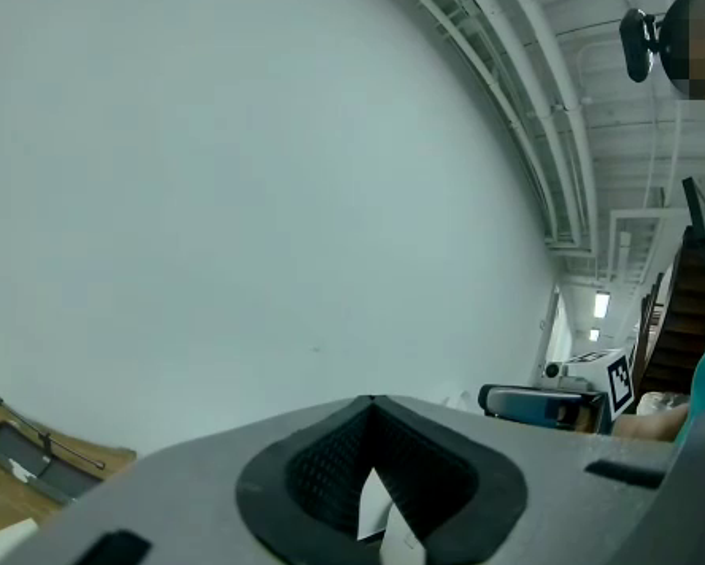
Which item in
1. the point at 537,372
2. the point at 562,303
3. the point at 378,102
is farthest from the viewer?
the point at 562,303

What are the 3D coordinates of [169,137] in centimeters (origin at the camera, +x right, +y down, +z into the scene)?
(-41.2, -32.0, 41.5)

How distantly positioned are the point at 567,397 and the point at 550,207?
2.036 meters

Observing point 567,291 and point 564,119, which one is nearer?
point 564,119

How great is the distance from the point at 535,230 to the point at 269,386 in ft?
7.454

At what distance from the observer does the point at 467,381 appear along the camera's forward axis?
1.217 metres

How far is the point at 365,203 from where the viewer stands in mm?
728

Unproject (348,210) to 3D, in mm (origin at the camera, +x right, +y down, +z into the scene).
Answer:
(-13, -215, 695)

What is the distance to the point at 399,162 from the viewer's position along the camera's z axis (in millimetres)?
790

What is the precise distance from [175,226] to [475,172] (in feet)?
4.212

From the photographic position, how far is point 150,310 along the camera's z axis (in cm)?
44.0

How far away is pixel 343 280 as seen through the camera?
2.328ft

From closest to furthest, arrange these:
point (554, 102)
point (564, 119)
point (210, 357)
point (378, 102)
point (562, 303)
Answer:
point (210, 357), point (378, 102), point (554, 102), point (564, 119), point (562, 303)

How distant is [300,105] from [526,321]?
218.9 cm

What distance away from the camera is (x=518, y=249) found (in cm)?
148.8

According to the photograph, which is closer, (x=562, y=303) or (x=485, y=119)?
(x=485, y=119)

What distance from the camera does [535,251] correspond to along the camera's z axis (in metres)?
1.762

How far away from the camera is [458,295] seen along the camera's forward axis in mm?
1064

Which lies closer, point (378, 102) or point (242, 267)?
point (242, 267)

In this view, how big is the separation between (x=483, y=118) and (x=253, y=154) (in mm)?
1338

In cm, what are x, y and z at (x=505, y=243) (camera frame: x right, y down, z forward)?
(97.1, -24.8, 134.2)

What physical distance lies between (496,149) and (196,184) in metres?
1.565

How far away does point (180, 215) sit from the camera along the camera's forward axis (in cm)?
45.8
